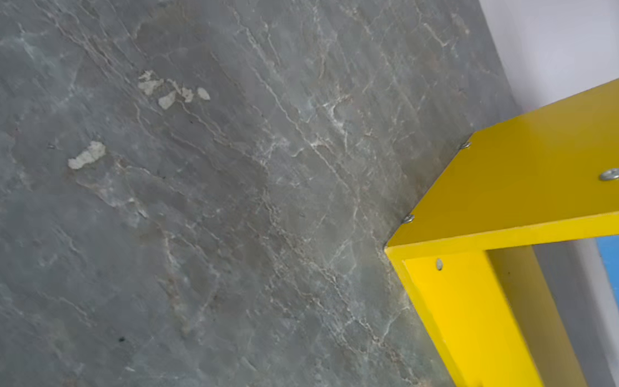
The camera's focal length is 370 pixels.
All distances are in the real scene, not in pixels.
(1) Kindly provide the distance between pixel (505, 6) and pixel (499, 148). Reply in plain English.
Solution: The Euclidean distance from pixel (505, 6) to pixel (499, 148) measures 0.256 m.
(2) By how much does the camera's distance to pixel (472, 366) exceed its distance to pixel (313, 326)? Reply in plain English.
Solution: From the camera, pixel (472, 366) is more distant than pixel (313, 326) by 0.079 m.
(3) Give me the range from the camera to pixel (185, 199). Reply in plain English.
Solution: From the lens, pixel (185, 199) is about 0.198 m away.
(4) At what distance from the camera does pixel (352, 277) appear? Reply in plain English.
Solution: The camera sees pixel (352, 277) at a depth of 0.260 m.
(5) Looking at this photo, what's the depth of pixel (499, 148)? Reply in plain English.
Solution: The camera sees pixel (499, 148) at a depth of 0.327 m.
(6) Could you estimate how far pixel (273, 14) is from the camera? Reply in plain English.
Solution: Pixel (273, 14) appears at a camera distance of 0.263 m.
